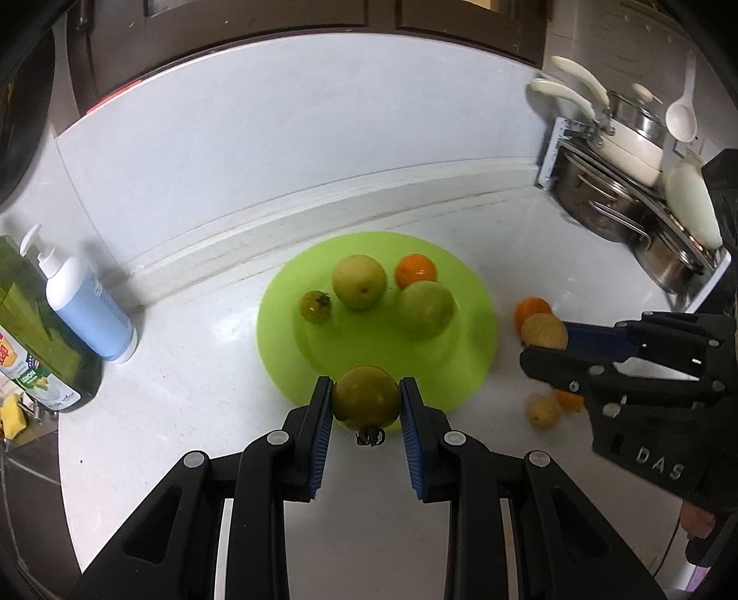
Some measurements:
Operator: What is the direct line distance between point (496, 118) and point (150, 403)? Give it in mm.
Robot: 588 mm
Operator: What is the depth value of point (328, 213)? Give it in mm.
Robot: 333 mm
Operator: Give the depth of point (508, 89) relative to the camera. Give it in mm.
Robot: 292 mm
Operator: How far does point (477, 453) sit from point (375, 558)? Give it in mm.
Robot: 156 mm
